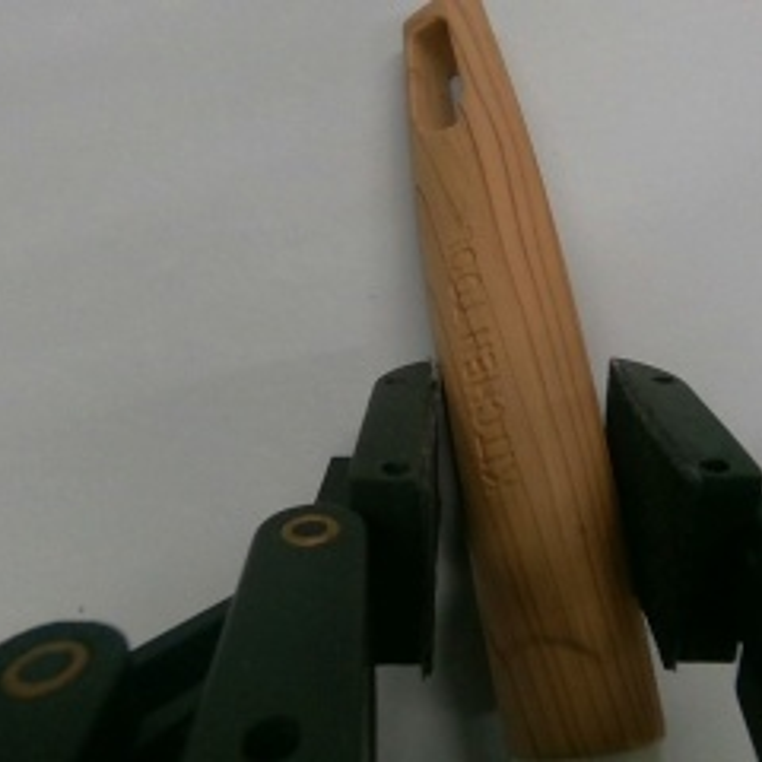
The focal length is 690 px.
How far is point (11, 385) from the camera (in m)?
0.11
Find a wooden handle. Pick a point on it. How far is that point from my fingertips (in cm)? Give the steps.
Where the fingertips would meet: pixel (509, 427), depth ≈ 11.4 cm
Wooden handle: pixel (525, 319), depth ≈ 8.9 cm
Ahead = object depth - fingertip depth = 8.9 - 11.4 = -2.5 cm
Right of the fingertips ≈ 0.0 cm
Down from the fingertips ≈ -1.5 cm
Distance = √(ahead² + right² + down²) = √((-2.5)² + 0.0² + (-1.5)²) = 2.9 cm
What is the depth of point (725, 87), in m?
0.13
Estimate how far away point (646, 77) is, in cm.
13.3
